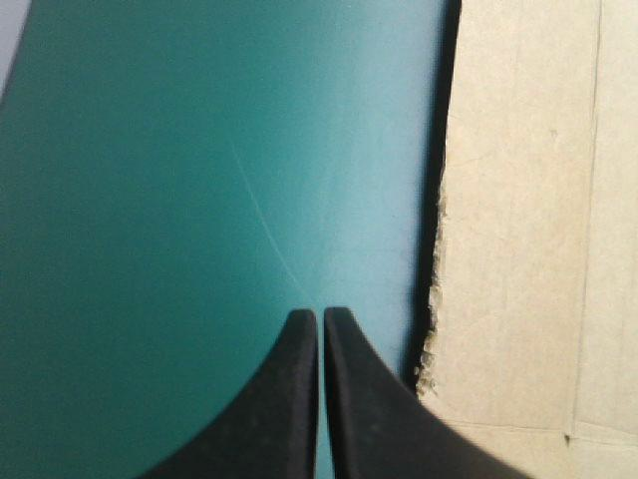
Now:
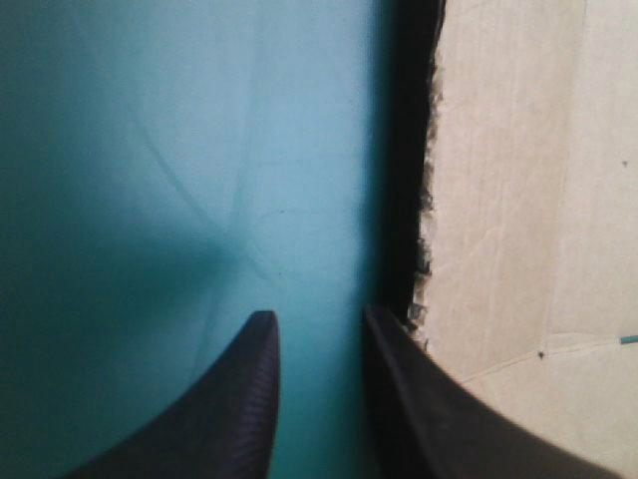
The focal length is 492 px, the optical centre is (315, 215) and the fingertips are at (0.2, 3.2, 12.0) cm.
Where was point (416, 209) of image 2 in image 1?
[429, 285]
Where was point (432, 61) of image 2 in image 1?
[438, 192]
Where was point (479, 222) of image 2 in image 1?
[482, 302]
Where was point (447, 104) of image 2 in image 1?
[449, 218]
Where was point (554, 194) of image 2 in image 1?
[567, 295]
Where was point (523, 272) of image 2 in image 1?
[535, 353]
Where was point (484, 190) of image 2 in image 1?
[486, 279]
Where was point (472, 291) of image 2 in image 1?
[477, 354]
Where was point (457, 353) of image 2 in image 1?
[463, 400]
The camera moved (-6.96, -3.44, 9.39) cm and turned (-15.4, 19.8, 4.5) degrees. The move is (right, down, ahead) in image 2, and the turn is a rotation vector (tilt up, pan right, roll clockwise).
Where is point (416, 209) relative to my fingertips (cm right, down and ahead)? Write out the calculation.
Match in image 1: (429, 285)
Lens distortion: small
With the camera's turn undone = (429, 285) rotated by (15.4, -19.8, -4.5) degrees = (256, 148)
Parallax in x = 256 - 416 = -160 px
Pixels from centre = 256 - 315 = -59 px
Depth = (focal length * move right - pixels from centre * move ahead) / parallax = (492 * (-6.96) - (-59) * 9.39) / (-160) = (-3424.32 - (-554.01)) / (-160) = -2870.31 / (-160) = 17.9 cm
Right of the camera = (x - centre x) * depth / focal length = (416 - 315) * 17.9 / 492 = 3.7 cm
Down from the camera = (y - centre y) * depth / focal length = (209 - 215) * 17.9 / 492 = -0.2 cm
Offset = (right, down, depth) - fingertips = (3.7, -0.2, 17.9) - (0.2, 3.2, 12.0) = (3.5, -3.4, 5.9) cm
Between the fingers? no
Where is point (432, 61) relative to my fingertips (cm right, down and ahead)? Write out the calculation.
Match in image 1: (438, 192)
Lens distortion: small
With the camera's turn undone = (438, 192) rotated by (15.4, -19.8, -4.5) degrees = (259, 52)
Parallax in x = 259 - 432 = -173 px
Pixels from centre = 259 - 315 = -56 px
Depth = (focal length * move right - pixels from centre * move ahead) / parallax = (492 * (-6.96) - (-56) * 9.39) / (-173) = (-3424.32 - (-525.84)) / (-173) = -2898.48 / (-173) = 16.8 cm
Right of the camera = (x - centre x) * depth / focal length = (432 - 315) * 16.8 / 492 = 4.0 cm
Down from the camera = (y - centre y) * depth / focal length = (61 - 215) * 16.8 / 492 = -5.3 cm
Offset = (right, down, depth) - fingertips = (4.0, -5.3, 16.8) - (0.2, 3.2, 12.0) = (3.8, -8.5, 4.8) cm
Between the fingers? no
